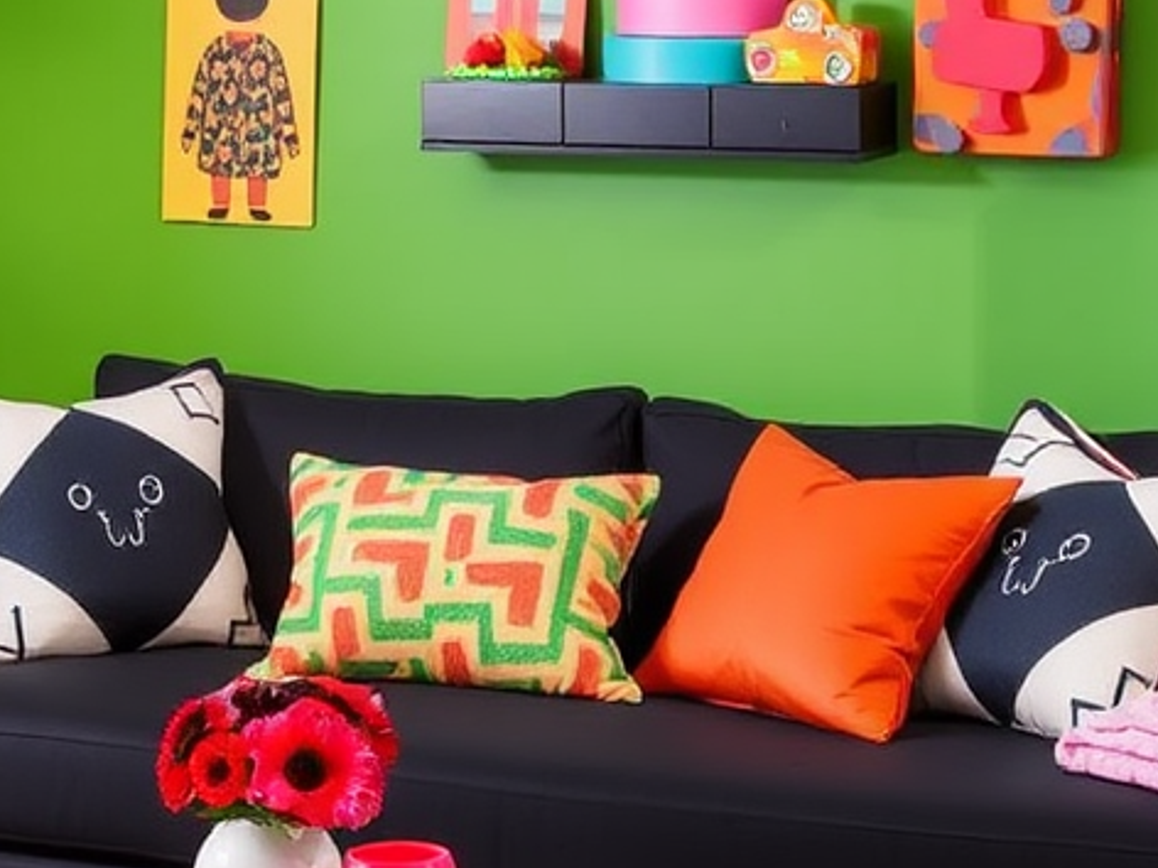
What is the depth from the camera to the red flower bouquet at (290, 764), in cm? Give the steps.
Opposite edges: (160, 736), (395, 760)
Physical size parallel to the image plane ≈ 22.0 cm
Size in the image = sqrt((395 - 160)^2 + (760 - 736)^2) = 236 px
Focal length ≈ 3640 px
Depth = focal length * physical size / size in the image = 3640 * 22.0 / 236 = 339.3 cm
